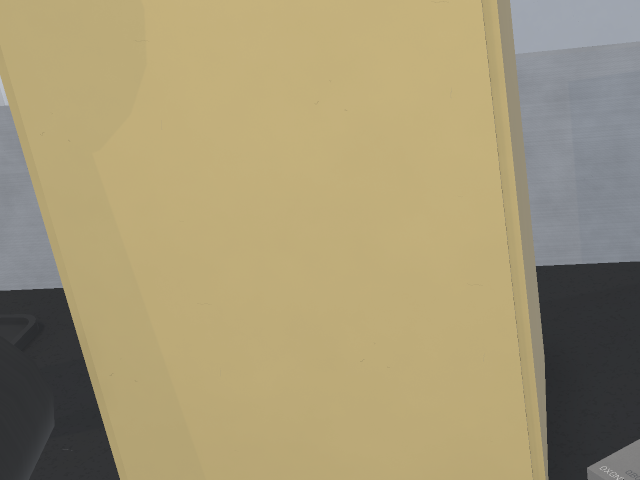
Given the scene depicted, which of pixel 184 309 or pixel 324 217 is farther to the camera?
pixel 184 309

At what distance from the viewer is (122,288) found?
0.63 meters

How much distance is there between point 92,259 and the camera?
2.041 feet

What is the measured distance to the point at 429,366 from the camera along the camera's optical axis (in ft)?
2.01

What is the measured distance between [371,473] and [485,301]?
13.9cm

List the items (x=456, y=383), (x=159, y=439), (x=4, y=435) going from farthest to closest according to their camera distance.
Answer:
(x=159, y=439)
(x=456, y=383)
(x=4, y=435)

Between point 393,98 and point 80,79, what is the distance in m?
0.17

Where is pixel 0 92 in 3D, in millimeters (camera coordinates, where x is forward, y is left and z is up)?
(2077, 620, 286)

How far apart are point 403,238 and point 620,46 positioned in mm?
693

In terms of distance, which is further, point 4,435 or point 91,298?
point 91,298

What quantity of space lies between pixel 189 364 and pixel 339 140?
0.17 meters

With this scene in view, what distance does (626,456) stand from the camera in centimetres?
57.1

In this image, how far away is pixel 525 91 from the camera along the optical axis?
121.6 centimetres

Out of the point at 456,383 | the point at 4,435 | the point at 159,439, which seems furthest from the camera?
the point at 159,439

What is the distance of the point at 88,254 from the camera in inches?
24.45

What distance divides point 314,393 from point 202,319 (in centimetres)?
8.0

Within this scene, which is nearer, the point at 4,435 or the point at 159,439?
the point at 4,435

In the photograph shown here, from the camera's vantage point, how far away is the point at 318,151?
0.57m

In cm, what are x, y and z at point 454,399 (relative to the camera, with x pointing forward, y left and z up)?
(62.1, -7.8, -9.2)

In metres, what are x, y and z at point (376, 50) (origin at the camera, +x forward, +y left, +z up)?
(0.540, -0.029, 0.096)

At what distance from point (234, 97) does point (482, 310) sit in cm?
17.9

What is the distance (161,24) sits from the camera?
0.55m

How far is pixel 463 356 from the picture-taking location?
1.992ft
